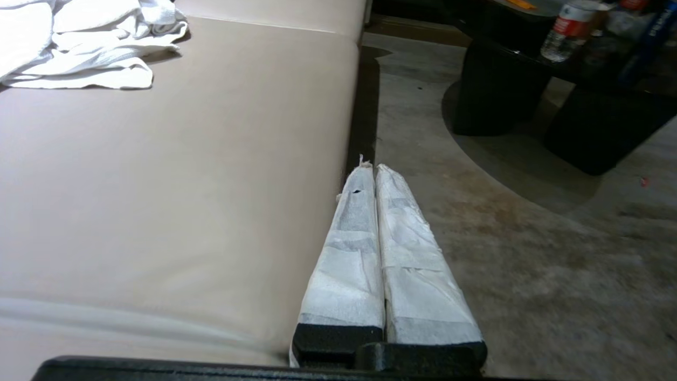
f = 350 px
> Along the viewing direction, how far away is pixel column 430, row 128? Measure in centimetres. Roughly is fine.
The camera is 135 cm from pixel column 430, row 128.
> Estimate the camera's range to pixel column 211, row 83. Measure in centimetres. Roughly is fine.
Maybe 58 cm.
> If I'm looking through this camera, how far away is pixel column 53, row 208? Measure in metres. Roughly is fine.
0.38 m or so.
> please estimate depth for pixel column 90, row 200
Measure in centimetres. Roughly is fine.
39 cm.
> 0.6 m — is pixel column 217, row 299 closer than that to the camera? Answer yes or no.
yes
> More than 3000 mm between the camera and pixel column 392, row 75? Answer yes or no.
no
